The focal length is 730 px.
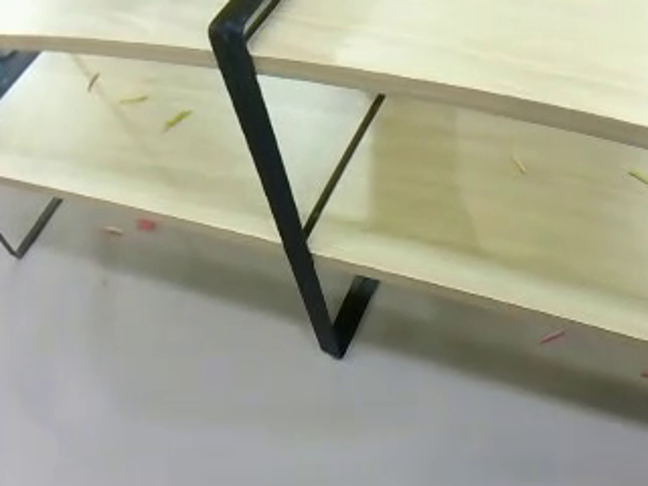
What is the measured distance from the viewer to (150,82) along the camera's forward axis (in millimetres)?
691

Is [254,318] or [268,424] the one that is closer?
[268,424]

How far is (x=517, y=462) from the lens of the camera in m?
0.57

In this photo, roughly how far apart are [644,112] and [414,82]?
11.4 centimetres

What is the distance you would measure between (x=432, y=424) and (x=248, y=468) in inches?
6.44

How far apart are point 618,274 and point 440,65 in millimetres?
211

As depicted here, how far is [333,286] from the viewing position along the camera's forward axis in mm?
707

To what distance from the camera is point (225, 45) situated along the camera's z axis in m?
0.39

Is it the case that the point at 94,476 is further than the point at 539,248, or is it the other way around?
the point at 94,476

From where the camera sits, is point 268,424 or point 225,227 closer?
point 225,227

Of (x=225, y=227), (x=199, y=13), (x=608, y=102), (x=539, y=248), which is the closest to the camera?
(x=608, y=102)

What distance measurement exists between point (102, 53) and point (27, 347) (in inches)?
15.88

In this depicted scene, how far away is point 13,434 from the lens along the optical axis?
0.67 meters

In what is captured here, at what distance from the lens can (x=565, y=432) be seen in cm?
57.5

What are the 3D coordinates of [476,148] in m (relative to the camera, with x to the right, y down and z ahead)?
(0.119, -0.075, 0.565)

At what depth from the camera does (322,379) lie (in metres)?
0.65

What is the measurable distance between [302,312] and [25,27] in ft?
1.20

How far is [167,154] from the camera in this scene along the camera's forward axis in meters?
0.62

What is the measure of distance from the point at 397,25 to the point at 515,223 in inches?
7.49

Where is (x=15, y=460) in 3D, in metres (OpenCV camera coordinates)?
(-0.306, 0.205, 0.653)

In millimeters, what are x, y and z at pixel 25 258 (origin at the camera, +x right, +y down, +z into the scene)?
(-347, 11, 807)

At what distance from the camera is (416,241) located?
0.52m

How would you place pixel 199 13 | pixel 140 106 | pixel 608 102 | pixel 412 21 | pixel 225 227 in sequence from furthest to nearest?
1. pixel 140 106
2. pixel 225 227
3. pixel 199 13
4. pixel 412 21
5. pixel 608 102
